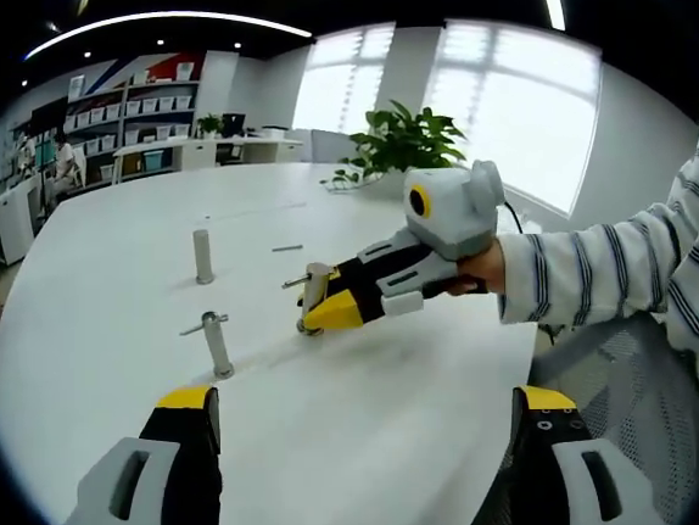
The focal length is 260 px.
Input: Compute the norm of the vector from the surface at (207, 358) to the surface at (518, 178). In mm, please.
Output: It comes to 2504 millimetres.
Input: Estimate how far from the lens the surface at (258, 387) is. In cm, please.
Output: The camera is 18.4 centimetres from the surface at (258, 387).
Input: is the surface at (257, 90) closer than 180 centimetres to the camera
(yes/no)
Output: No.
